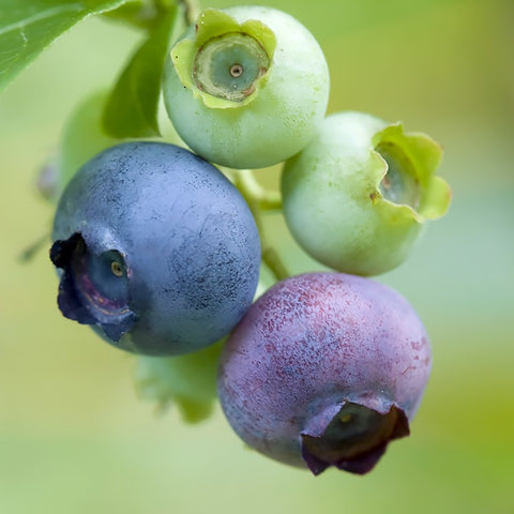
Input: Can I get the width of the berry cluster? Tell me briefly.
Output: Maybe 3.0 cm.
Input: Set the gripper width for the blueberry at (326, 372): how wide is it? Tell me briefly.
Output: Just about 1.4 cm.
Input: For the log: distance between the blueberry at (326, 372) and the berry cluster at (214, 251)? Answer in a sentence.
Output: That's roughly 1.1 cm.
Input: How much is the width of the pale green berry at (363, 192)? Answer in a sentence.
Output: I'd put it at 1.1 cm.
